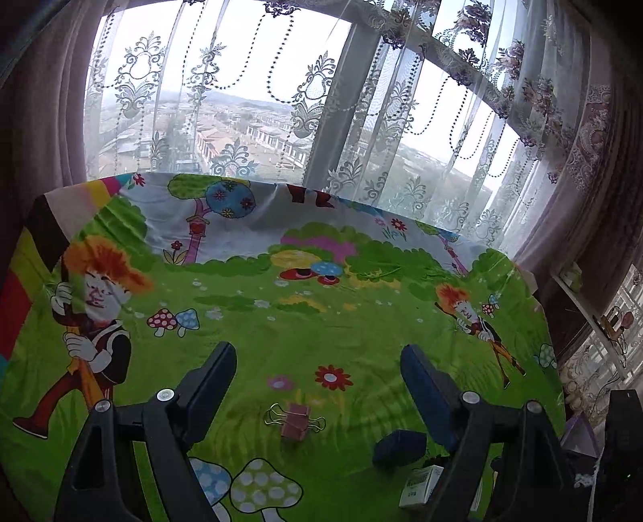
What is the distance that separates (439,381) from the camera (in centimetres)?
8.0

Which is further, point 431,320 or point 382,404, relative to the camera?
point 431,320

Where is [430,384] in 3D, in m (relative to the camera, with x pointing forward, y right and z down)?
(0.082, 0.044, 0.041)

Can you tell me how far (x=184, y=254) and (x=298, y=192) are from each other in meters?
0.261

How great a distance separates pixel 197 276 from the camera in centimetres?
31.4

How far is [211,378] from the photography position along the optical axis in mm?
85

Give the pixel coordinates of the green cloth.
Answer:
(361, 313)

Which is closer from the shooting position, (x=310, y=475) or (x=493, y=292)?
(x=310, y=475)

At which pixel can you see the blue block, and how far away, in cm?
(397, 446), 15.7 cm

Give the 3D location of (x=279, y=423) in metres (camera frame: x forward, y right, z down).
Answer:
(0.195, -0.034, 0.131)

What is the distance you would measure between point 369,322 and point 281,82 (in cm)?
48.7

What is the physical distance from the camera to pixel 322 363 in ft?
0.864

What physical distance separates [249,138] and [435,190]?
50.9cm

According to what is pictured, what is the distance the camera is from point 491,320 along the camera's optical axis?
1.441 ft

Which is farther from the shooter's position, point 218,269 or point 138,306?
point 218,269

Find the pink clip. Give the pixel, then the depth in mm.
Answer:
[296,420], 183 mm

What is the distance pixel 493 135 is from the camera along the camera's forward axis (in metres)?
0.517

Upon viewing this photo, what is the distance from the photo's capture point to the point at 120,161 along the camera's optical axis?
37.8 centimetres

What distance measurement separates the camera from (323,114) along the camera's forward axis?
488mm

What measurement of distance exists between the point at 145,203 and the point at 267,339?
31.4 centimetres
